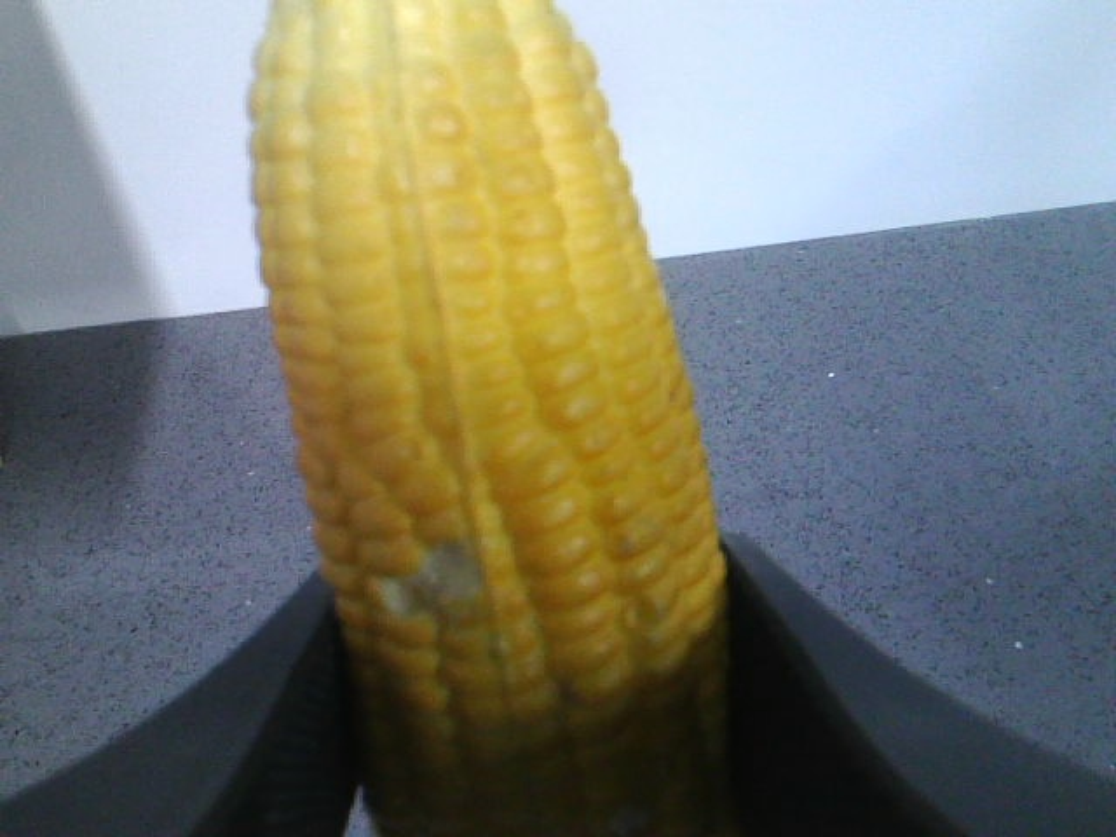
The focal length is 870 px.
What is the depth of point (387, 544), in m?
0.090
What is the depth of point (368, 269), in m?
0.085
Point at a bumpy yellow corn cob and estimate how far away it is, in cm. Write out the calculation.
Pixel: (501, 457)
Opposite edges: (300, 454), (686, 377)
Span in pixels = sqrt((686 - 300)^2 + (454 - 377)^2) = 394 px
Physical span ≈ 4.3 cm
Distance = focal length * physical span / span in pixels = 870 * 4.3 / 394 = 9.5 cm
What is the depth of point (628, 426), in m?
0.092
